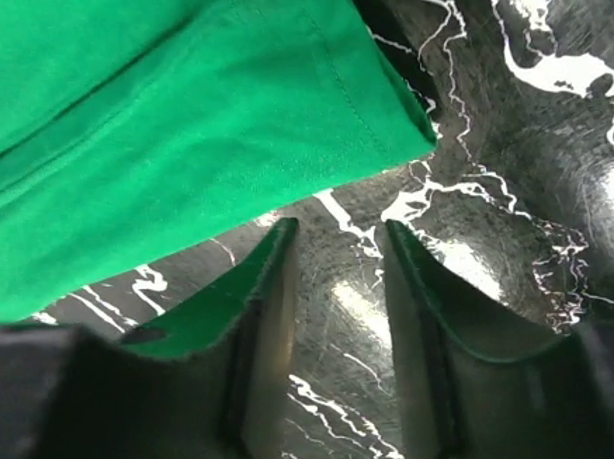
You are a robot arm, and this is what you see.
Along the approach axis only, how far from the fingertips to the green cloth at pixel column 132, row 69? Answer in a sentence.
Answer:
The forward distance from the fingertips along the tool axis to the green cloth at pixel column 132, row 69 is 6.3 centimeters.
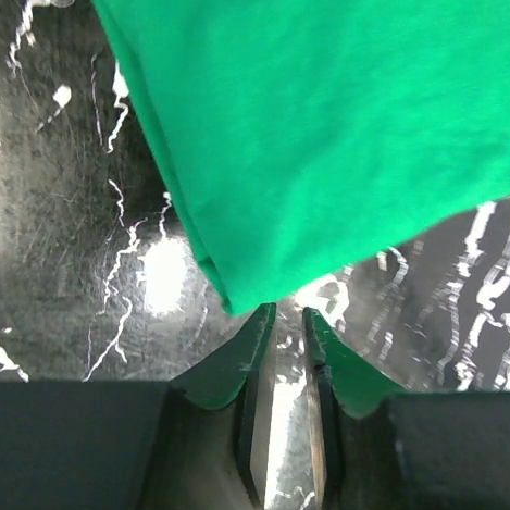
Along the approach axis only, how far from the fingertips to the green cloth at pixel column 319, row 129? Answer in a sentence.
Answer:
The forward distance from the fingertips along the tool axis to the green cloth at pixel column 319, row 129 is 7.1 centimeters.
